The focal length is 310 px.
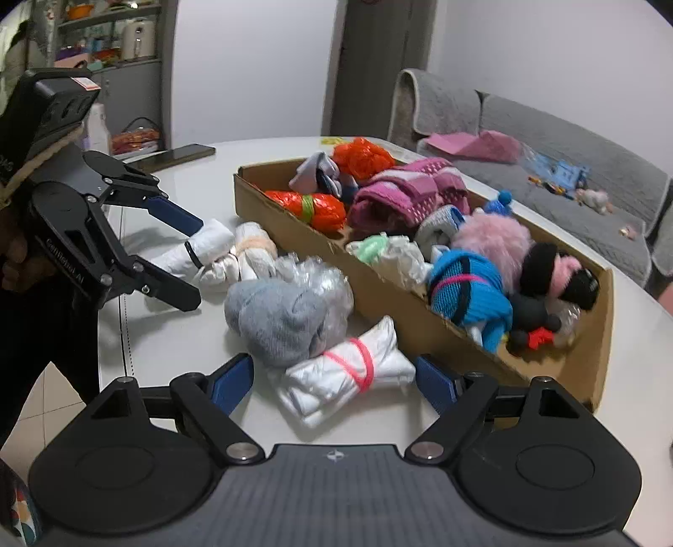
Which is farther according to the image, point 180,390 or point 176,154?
point 176,154

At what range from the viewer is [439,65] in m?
1.678

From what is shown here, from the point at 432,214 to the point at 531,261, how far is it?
3.54 inches

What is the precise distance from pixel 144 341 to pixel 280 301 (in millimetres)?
99

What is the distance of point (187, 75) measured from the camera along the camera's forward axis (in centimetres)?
105.8

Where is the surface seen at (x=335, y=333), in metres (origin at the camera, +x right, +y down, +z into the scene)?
(0.000, 0.022, 0.144)

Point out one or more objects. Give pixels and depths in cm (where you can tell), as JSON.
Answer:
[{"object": "peach band", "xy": [256, 243]}, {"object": "dark phone", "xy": [177, 155], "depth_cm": 45.0}, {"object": "pink band", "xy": [368, 362]}, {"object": "black band", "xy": [193, 254]}, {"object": "cardboard box", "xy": [252, 197], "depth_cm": 26.0}]

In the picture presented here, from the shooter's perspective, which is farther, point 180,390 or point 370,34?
point 370,34

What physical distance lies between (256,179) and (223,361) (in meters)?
0.198

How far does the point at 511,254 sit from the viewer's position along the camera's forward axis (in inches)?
7.62

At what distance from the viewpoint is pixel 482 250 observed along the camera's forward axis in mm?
200

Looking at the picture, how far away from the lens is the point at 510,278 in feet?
0.642

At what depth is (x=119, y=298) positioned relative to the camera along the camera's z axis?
0.187 metres

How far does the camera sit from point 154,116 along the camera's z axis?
1.458 metres

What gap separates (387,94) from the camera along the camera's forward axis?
198.0cm

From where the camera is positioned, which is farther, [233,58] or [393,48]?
[393,48]

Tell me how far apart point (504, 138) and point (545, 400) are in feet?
4.464

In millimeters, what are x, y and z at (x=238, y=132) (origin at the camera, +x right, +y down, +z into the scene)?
(-485, -778, 1393)
